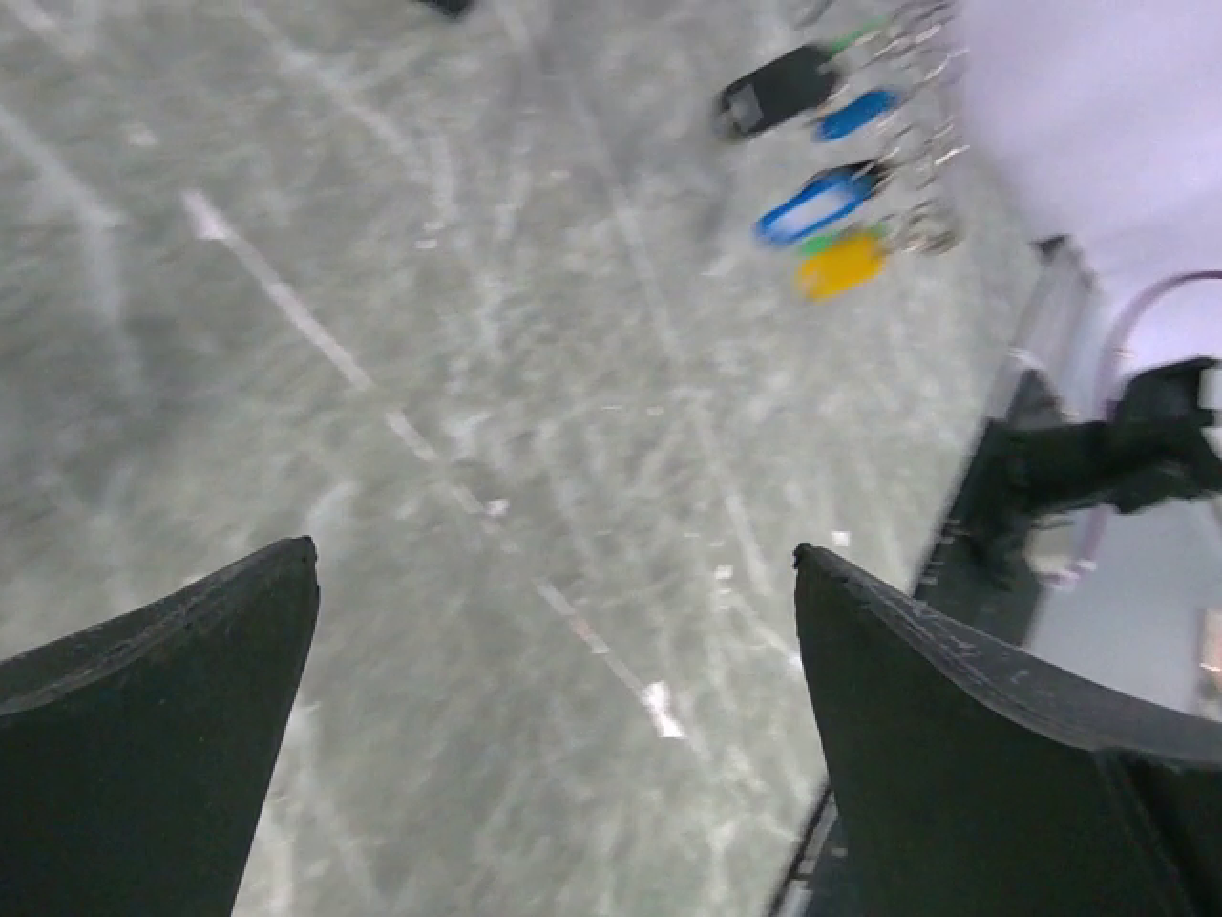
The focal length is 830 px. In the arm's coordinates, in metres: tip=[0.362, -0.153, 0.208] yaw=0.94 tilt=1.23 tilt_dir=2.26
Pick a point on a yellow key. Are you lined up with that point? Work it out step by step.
Yellow key: pixel (848, 262)
Where the gripper would land if lowered straight down: (264, 621)
Gap right in the picture: about 0.234 m
Gap up in the picture: about 0.182 m
Picture right, in the arm's axes = (cos(yaw), sin(yaw)) = (cos(0.94), sin(0.94)) = (0.590, 0.808)
Picture up, in the arm's axes = (-sin(yaw), cos(yaw)) = (-0.808, 0.590)
Move = gap right * picture right + gap up * picture up = 0.234 * (0.590, 0.808) + 0.182 * (-0.808, 0.590) = (-0.009, 0.296) m
New position = tip + move = (0.362, -0.153) + (-0.009, 0.296) = (0.353, 0.143) m
Distance to move = sqrt((-0.009)^2 + 0.296^2) = 0.296 m
Lined up (within 0.02 m)? 0.296 >= 0.02, so no
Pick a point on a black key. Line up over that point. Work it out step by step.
Black key: pixel (793, 85)
Where the gripper would land if lowered straight down: (264, 621)
Gap right in the picture: about 0.130 m
Gap up in the picture: about 0.197 m
Picture right, in the arm's axes = (cos(yaw), sin(yaw)) = (cos(0.94), sin(0.94)) = (0.590, 0.808)
Picture up, in the arm's axes = (-sin(yaw), cos(yaw)) = (-0.808, 0.590)
Move = gap right * picture right + gap up * picture up = 0.130 * (0.590, 0.808) + 0.197 * (-0.808, 0.590) = (-0.082, 0.221) m
New position = tip + move = (0.362, -0.153) + (-0.082, 0.221) = (0.280, 0.068) m
Distance to move = sqrt((-0.082)^2 + 0.221^2) = 0.236 m
Lined up to begin with (within 0.02 m)? 0.236 >= 0.02, so no
